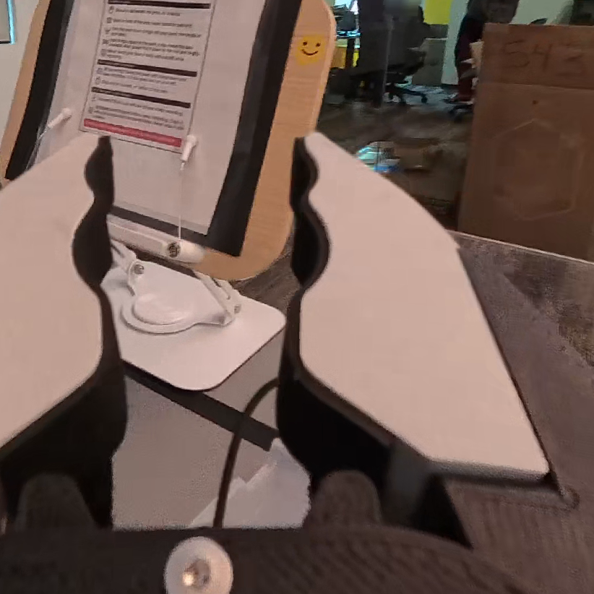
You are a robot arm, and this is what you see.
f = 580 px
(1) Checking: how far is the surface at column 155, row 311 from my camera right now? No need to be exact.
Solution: Approximately 60 centimeters.
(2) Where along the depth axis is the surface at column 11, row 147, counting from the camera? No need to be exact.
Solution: 54 centimeters from the camera.
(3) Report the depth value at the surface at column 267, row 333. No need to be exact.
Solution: Estimated at 61 centimeters.
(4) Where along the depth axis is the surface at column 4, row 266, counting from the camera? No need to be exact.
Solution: The surface at column 4, row 266 sits about 8 centimeters away.
